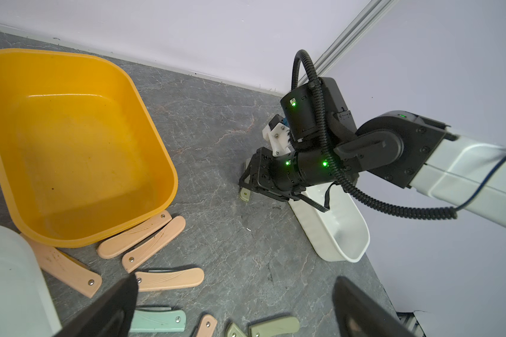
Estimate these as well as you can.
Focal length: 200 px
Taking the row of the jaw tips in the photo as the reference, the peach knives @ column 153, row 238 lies above it.
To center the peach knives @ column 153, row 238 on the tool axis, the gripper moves 10.6 centimeters to the left and 11.5 centimeters down.
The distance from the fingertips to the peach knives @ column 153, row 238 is 21.9 centimeters.
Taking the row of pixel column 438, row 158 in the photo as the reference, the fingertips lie below it.
